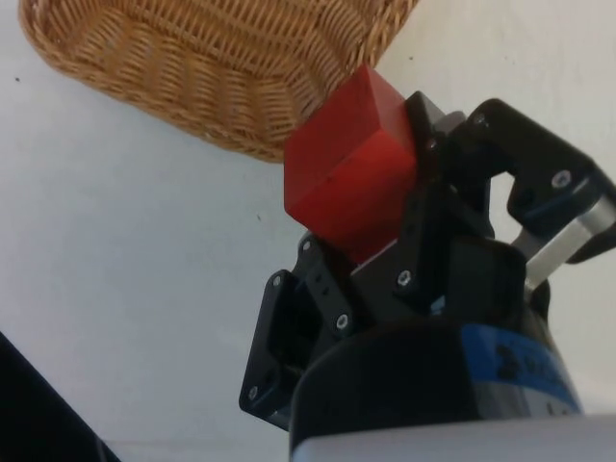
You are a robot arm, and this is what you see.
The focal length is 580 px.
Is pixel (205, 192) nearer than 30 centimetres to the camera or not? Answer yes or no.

no

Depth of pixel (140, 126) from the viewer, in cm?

Somewhere near 44.4 centimetres.

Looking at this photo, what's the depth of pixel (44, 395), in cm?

It's 65.8 centimetres away.

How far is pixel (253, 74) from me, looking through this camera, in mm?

Depth: 404 millimetres.

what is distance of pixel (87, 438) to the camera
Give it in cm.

Depth: 71.5 centimetres.

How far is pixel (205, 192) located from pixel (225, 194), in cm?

I'd say 1.7 centimetres.

